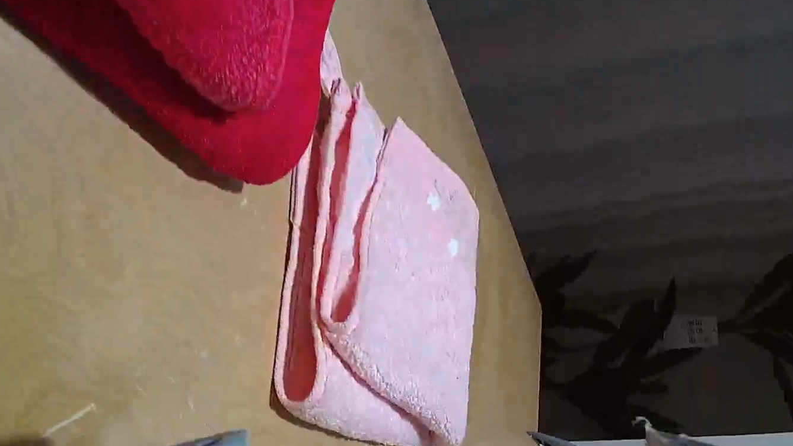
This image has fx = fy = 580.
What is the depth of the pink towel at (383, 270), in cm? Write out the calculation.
Actual size ≈ 20.1 cm
Edge pixels: (365, 441), (400, 120)
Size in pixels = √((400 - 365)² + (441 - 120)²) = 323 px
Distance = focal length · actual size / size in pixels = 580 · 20.1 / 323 = 36.1 cm
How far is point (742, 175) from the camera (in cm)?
128.8
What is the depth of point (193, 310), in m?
0.219
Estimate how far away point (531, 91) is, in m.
1.184
